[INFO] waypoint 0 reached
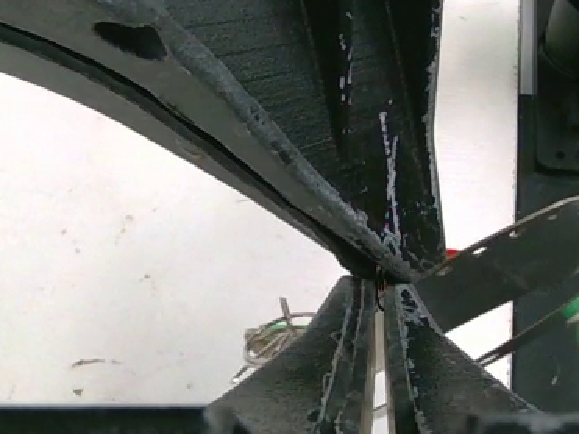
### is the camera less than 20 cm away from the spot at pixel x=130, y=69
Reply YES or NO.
YES

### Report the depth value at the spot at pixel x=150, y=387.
It's roughly 38.0 cm from the lens.

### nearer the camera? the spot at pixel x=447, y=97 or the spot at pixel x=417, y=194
The spot at pixel x=417, y=194, I think.

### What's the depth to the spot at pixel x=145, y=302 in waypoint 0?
Roughly 40.4 cm.

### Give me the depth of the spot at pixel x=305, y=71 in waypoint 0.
Close to 11.4 cm.

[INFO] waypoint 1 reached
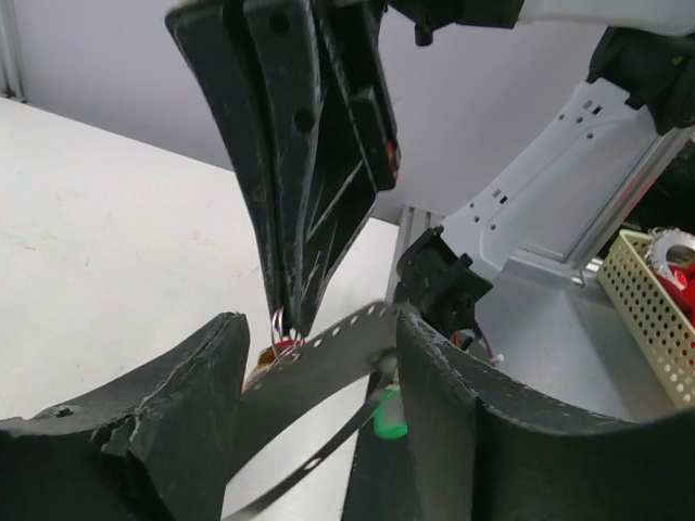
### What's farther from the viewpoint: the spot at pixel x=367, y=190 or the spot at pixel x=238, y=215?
That would be the spot at pixel x=238, y=215.

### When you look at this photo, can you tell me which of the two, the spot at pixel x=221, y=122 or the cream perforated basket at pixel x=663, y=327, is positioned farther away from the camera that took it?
The cream perforated basket at pixel x=663, y=327 is further away.

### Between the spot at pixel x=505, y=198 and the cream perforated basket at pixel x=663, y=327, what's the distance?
About 36.0 cm.

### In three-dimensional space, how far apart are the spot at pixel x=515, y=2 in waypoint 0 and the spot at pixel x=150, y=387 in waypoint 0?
Straight line: 35.7 cm.

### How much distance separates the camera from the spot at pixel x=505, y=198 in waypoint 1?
44.9 cm or so.

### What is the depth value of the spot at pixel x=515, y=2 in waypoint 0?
I'd estimate 47.4 cm.

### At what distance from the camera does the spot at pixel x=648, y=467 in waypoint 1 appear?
The depth is 4.0 cm.

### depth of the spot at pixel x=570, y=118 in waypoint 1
Maybe 42.7 cm.

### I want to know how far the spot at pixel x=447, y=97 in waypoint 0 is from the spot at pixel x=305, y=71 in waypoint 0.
~35.0 cm

